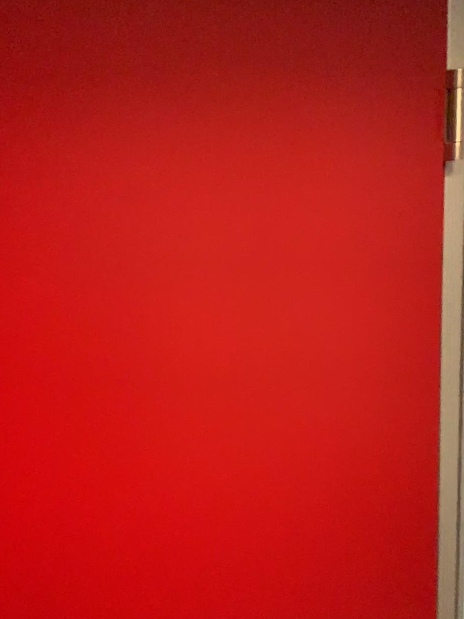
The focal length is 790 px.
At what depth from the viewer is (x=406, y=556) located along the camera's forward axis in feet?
4.14

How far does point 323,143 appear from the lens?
0.96m

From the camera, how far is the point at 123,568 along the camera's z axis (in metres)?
0.87

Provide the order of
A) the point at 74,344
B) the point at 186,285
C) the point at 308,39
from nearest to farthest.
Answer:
1. the point at 74,344
2. the point at 186,285
3. the point at 308,39

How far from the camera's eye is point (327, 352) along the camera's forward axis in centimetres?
104

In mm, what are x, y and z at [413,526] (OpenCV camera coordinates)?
(285, 343, 1261)

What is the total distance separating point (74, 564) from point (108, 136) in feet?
1.45

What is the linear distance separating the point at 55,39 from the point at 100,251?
201mm

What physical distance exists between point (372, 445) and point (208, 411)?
0.33 metres

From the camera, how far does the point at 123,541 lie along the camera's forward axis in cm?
86

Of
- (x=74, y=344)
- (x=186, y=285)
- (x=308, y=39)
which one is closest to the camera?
(x=74, y=344)

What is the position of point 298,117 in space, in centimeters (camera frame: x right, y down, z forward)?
(8, -22, 93)

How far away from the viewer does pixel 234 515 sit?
973mm

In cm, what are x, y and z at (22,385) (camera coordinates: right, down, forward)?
(-20, 7, 74)

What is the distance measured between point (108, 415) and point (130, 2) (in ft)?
1.34

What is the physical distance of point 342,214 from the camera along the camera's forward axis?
1011 mm

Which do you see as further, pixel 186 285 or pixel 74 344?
pixel 186 285

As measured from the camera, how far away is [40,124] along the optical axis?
712mm

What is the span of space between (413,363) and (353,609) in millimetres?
374

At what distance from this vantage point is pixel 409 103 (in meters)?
1.06

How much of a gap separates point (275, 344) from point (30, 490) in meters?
0.35
